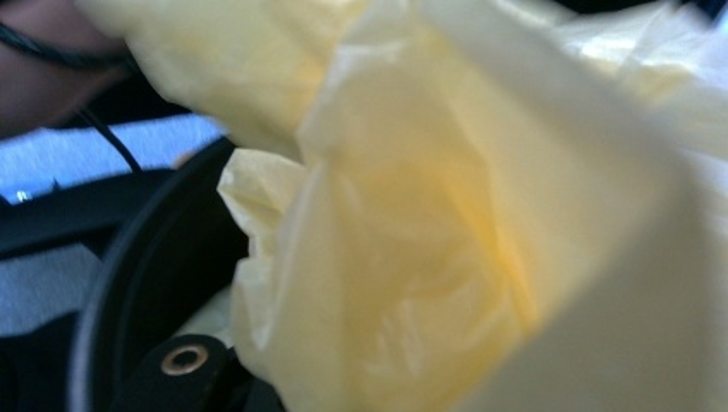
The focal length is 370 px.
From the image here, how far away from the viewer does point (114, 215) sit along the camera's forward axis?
1.524 ft

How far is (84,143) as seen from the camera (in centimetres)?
140.7

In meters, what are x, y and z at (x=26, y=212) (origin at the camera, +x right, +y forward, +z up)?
(-0.429, 0.472, -0.008)

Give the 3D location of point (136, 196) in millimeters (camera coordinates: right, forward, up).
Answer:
(-293, 479, 12)

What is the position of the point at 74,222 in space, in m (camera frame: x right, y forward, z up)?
(-0.359, 0.460, -0.021)

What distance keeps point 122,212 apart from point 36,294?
90.4cm

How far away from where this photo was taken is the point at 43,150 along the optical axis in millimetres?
1380

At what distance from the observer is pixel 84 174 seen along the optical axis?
1311 mm

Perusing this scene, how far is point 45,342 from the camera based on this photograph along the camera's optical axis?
0.410m

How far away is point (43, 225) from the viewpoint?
460mm

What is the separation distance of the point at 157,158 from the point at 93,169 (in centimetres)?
24.9

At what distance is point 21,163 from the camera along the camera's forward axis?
133.9cm

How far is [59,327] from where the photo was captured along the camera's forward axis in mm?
435

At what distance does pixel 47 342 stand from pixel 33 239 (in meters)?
0.127

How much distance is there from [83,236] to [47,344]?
12.7cm

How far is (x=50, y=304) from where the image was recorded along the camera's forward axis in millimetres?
1044
